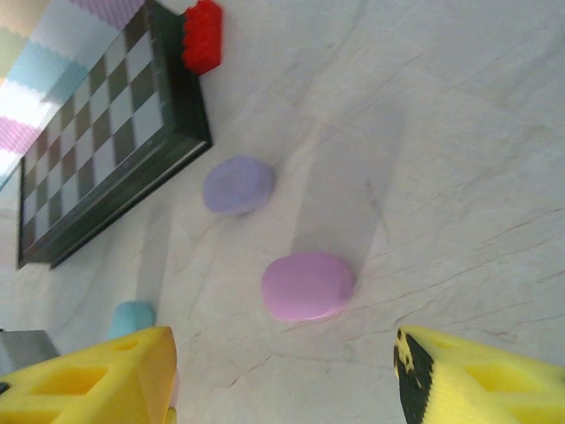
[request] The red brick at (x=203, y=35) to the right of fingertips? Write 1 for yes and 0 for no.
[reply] 0
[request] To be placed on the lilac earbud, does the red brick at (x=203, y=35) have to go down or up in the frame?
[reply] down
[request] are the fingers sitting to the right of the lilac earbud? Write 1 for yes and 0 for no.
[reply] 1
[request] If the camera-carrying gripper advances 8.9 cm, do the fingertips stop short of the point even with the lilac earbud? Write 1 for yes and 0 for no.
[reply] 1
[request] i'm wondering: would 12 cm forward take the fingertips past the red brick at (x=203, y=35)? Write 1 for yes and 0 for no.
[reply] 0
